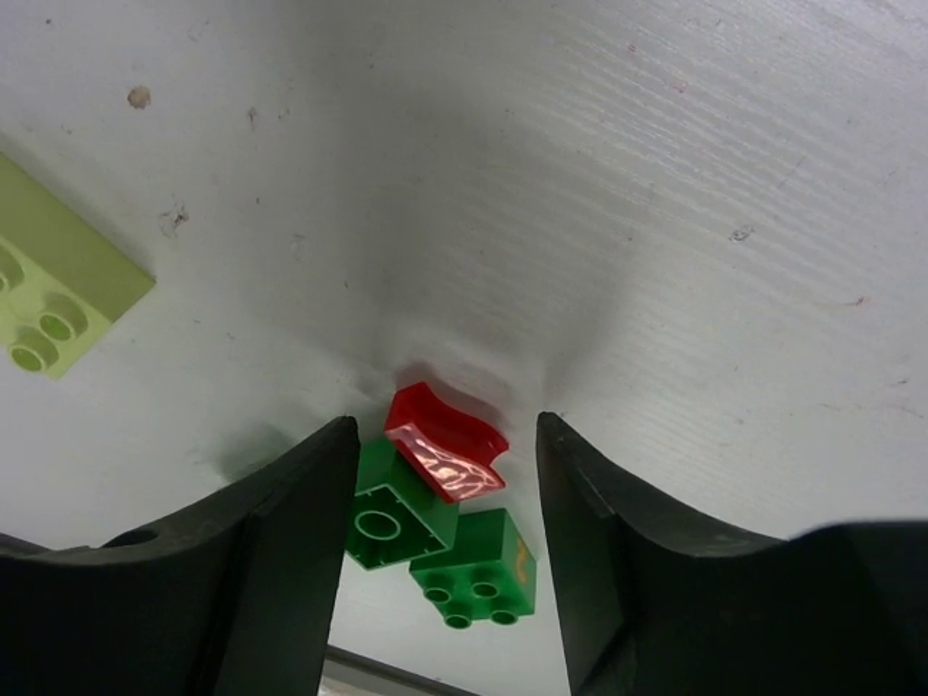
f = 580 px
To bring the red lego at (453, 448) horizontally closer to the green brick at (68, 283), is moving it leftward in the image the wrong way? No.
If someone meant to list the green brick at (68, 283) and the red lego at (453, 448) from right to left but mistakenly went left to right, which would they name first, the green brick at (68, 283) or the red lego at (453, 448)? The green brick.
